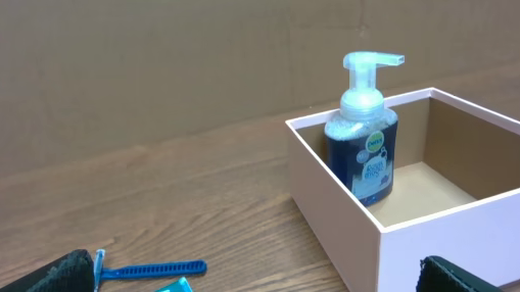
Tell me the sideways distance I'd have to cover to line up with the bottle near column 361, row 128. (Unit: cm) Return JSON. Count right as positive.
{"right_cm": 9.8}
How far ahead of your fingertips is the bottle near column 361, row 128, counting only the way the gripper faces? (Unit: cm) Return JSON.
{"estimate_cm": 22.4}
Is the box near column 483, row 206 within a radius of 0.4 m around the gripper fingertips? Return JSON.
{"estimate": true}
